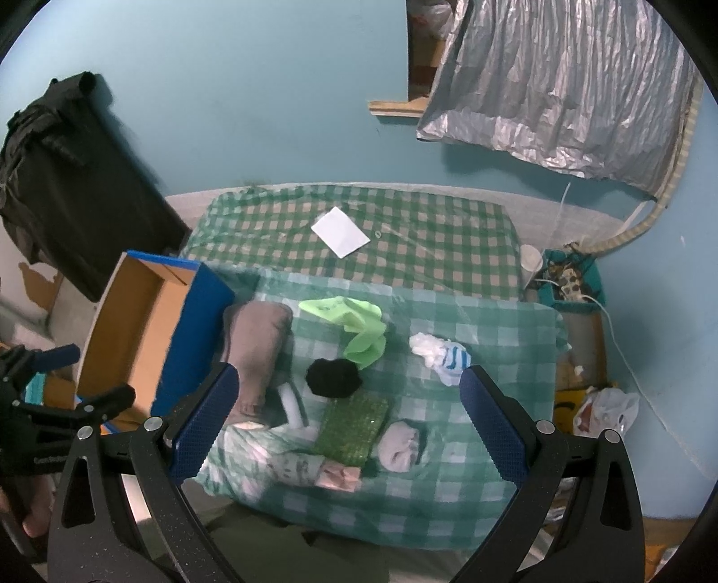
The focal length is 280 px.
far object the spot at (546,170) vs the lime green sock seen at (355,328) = spot at (546,170)
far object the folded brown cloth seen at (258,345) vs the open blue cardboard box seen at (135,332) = open blue cardboard box
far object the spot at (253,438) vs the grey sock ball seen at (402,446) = spot at (253,438)
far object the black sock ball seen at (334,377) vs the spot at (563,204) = spot at (563,204)
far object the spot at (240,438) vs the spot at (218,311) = spot at (218,311)
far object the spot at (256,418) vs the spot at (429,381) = spot at (429,381)
